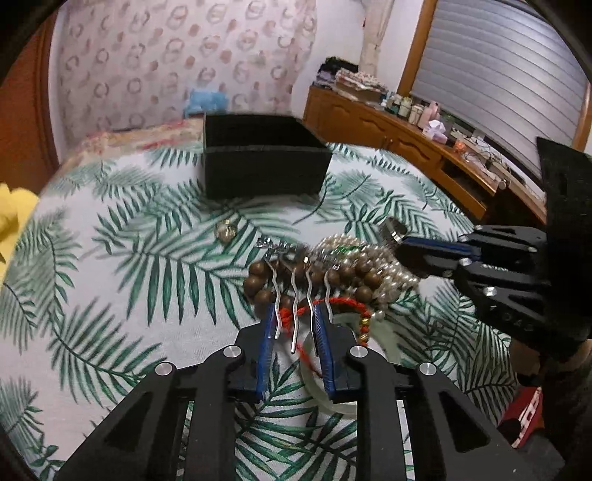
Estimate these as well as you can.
**Question:** Please tell me the depth of the spot at pixel column 420, row 288 as seen from the camera. Roughly is fine.
**Answer:** 8 inches

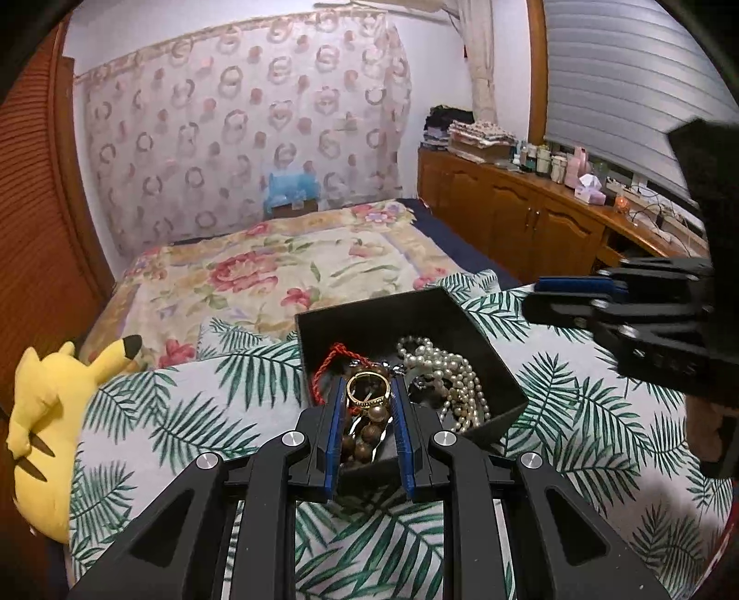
**Question:** Please tell me the depth of the spot at pixel column 171, row 125 as seen from the camera. Roughly is fine.
**Answer:** 46 inches

